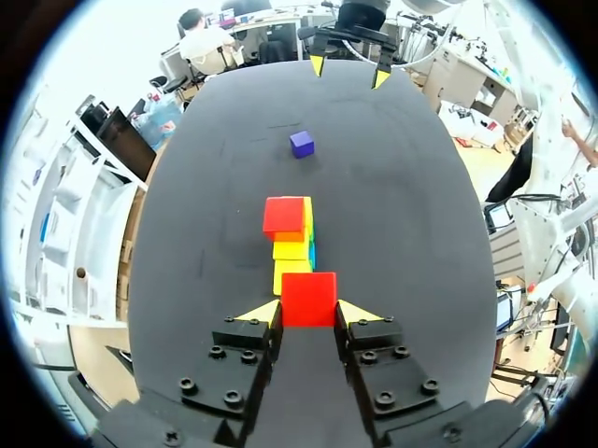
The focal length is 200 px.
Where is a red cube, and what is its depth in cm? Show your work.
Location: (308, 298)
Opposite edges: (281, 300), (336, 300)
Span in the image = 336 - 281 = 55 px
Actual span ~ 3.0 cm
Distance = focal length * actual span / span in the image = 200 * 3.0 / 55 = 10.9 cm
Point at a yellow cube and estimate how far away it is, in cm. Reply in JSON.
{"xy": [283, 266], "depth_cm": 17.0}
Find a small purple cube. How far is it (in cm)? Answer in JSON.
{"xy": [302, 144], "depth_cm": 29.4}
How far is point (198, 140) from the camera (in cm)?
35.7
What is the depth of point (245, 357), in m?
0.060
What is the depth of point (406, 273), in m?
0.249
